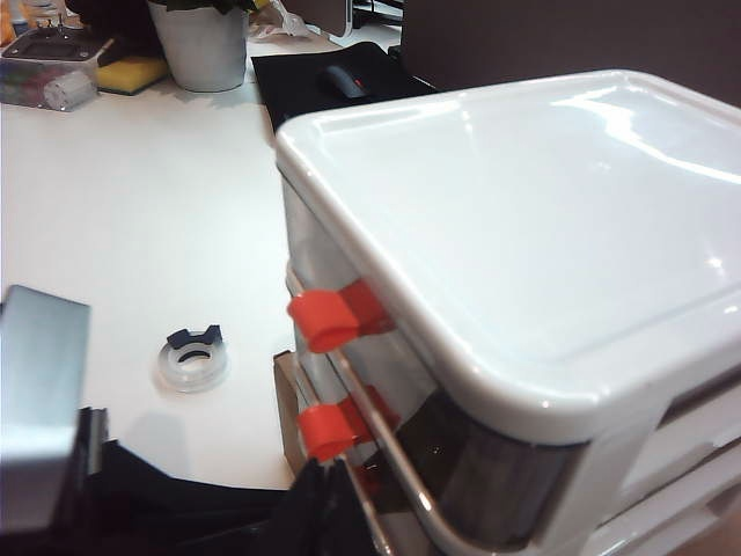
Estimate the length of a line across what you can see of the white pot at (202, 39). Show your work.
True size ≈ 12.7 cm
Edge pixels: (162, 45), (246, 53)
Size in the image = √((246 − 162)² + (53 − 45)²) = 84 px
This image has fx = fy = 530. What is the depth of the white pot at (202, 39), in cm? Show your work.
Depth = focal length × true size ÷ size in the image = 530 × 12.7 ÷ 84 = 80.1 cm
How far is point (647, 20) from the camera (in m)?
0.537
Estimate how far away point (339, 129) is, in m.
0.163
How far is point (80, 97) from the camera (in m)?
0.794
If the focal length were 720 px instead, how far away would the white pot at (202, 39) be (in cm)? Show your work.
Depth = focal length × true size ÷ size in the image = 720 × 12.7 ÷ 84 = 108.9 cm
